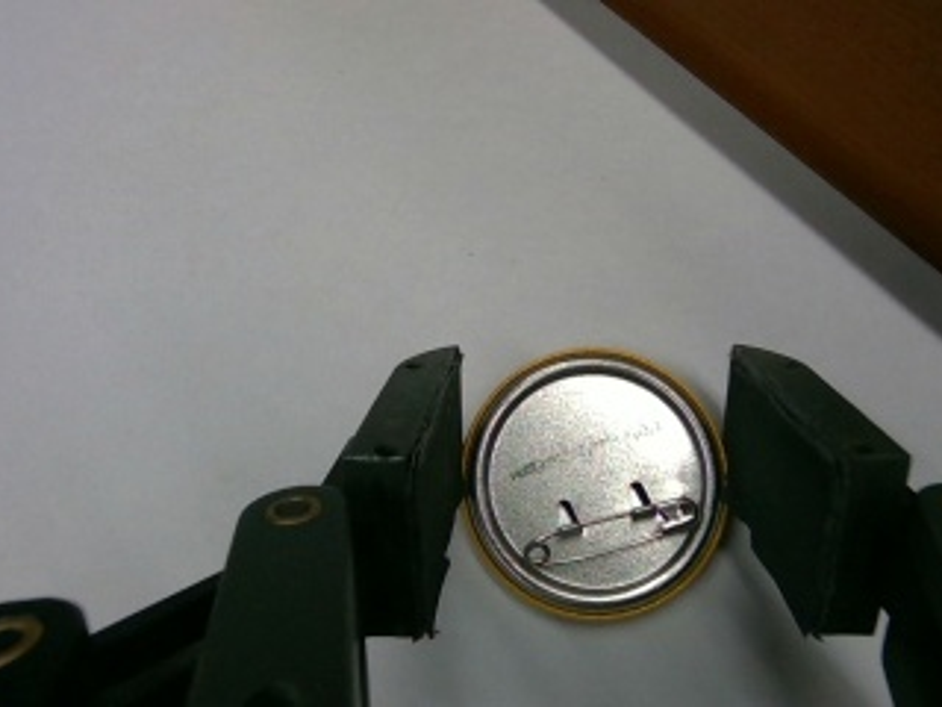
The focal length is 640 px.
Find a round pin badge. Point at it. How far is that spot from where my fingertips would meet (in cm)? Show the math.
Where the fingertips would meet: pixel (590, 402), depth ≈ 11.2 cm
Round pin badge: pixel (590, 452), depth ≈ 9.2 cm
Forward = object depth − fingertip depth = 9.2 − 11.2 = -2.0 cm
Right of the fingertips ≈ -0.2 cm
Down from the fingertips ≈ 0.6 cm
Distance = √(forward² + right² + down²) = √((-2.0)² + (-0.2)² + 0.6²) = 2.1 cm
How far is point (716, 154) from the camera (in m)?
0.135
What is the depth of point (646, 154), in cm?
13.7
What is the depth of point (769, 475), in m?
0.082
